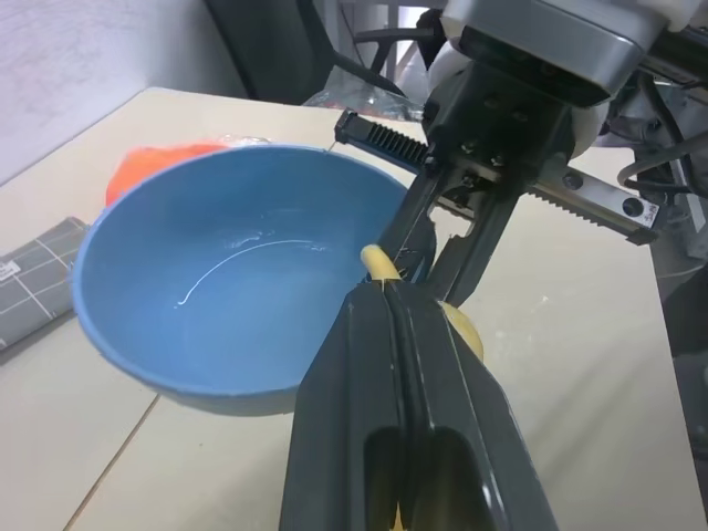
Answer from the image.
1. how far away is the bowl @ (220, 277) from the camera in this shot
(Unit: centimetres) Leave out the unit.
20.8
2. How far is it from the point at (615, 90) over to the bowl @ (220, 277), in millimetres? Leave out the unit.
171
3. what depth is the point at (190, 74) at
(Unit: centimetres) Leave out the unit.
85.9
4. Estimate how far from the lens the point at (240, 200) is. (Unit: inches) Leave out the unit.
8.3
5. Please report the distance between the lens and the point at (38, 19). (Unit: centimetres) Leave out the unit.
59.4
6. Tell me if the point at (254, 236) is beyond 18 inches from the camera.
No
